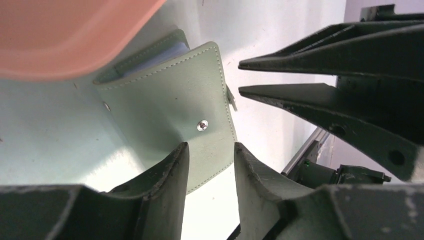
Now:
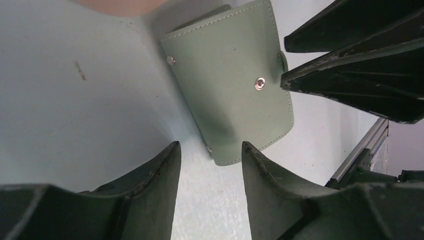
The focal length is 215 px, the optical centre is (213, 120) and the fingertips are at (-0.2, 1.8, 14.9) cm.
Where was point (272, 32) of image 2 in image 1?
[218, 76]
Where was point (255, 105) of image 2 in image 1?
[197, 145]
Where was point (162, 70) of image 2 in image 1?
[101, 116]
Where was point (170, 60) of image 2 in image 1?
[106, 107]
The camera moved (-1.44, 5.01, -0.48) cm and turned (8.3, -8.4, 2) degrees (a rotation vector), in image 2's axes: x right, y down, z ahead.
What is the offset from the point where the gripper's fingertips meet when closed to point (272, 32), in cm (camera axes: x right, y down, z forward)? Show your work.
Match in image 1: (218, 76)
Lens distortion: small
Without the rotation = (218, 76) rotated by (-8.3, 8.4, -2) degrees = (249, 107)
Disparity in y = 107 - 32 = 75 px
Pixels from centre = 107 - 120 = -13 px
Depth = (focal length × move down - pixels from centre × move ahead) / disparity = (215 × 5.01 - (-13) × (-0.48)) / 75 = (1077.15 - 6.24) / 75 = 1070.91 / 75 = 14.3 cm
Right of the camera = (x - centre x) × depth / focal length = (272 - 213) × 14.3 / 215 = 3.9 cm
Down from the camera = (y - centre y) × depth / focal length = (32 - 120) × 14.3 / 215 = -5.9 cm
Offset = (right, down, depth) - fingertips = (3.9, -5.9, 14.3) - (-0.2, 1.8, 14.9) = (4.1, -7.7, -0.6) cm
If I closed now, would that point be between the fingertips? no
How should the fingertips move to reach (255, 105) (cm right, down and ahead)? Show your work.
Match in image 1: (197, 145)
Lens distortion: small
Without the rotation = (197, 145) rotated by (-8.3, 8.4, -2) degrees = (230, 177)
Disparity in y = 177 - 105 = 72 px
Pixels from centre = 177 - 120 = 57 px
Depth = (focal length × move down - pixels from centre × move ahead) / disparity = (215 × 5.01 - 57 × (-0.48)) / 72 = (1077.15 - (-27.36)) / 72 = 1104.51 / 72 = 15.3 cm
Right of the camera = (x - centre x) × depth / focal length = (255 - 213) × 15.3 / 215 = 3.0 cm
Down from the camera = (y - centre y) × depth / focal length = (105 - 120) × 15.3 / 215 = -1.1 cm
Offset = (right, down, depth) - fingertips = (3.0, -1.1, 15.3) - (-0.2, 1.8, 14.9) = (3.2, -2.9, 0.4) cm
If I closed now, would that point be between the fingertips? no
